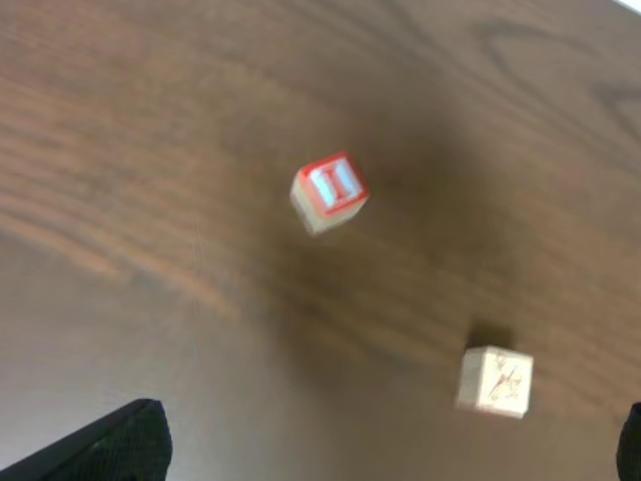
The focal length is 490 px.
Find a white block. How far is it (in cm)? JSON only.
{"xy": [496, 367], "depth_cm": 26.9}
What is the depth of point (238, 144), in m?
0.286
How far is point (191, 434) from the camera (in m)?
0.243
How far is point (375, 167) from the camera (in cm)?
31.0
